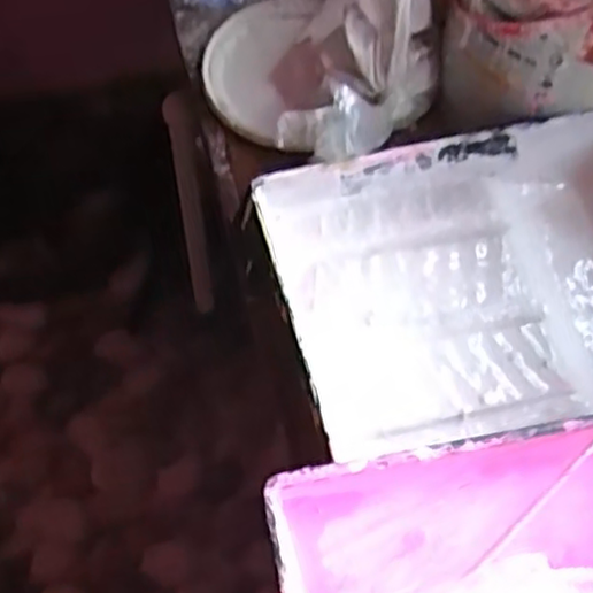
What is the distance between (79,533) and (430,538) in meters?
0.97

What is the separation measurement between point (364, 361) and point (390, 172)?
0.558ft

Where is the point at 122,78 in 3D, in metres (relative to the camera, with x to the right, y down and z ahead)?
(-0.314, -0.386, 1.525)

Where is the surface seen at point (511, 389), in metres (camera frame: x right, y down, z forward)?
(0.166, 0.072, 0.613)

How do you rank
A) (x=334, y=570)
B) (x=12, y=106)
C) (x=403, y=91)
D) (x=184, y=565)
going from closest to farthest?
(x=334, y=570) → (x=403, y=91) → (x=184, y=565) → (x=12, y=106)

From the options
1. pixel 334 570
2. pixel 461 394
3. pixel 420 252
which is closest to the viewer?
pixel 334 570

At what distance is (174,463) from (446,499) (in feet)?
3.13

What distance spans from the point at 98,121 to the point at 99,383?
48.8 cm

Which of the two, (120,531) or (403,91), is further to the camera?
(120,531)

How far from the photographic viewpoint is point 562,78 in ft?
2.22

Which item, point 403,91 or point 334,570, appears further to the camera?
point 403,91

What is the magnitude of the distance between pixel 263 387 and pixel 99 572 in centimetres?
42.6

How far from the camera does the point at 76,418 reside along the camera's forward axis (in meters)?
1.45

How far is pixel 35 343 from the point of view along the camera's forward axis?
4.980ft

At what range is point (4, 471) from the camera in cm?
139.1

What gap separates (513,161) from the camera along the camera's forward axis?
72.0 cm

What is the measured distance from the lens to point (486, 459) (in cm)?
52.6

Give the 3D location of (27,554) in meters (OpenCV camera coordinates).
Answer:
(-0.450, 0.431, 1.309)

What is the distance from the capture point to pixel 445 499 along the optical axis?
516 millimetres

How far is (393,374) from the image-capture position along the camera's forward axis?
615mm

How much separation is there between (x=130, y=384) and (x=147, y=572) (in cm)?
35.6

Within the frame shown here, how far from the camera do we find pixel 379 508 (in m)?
0.51

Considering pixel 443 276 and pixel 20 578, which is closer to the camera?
pixel 443 276
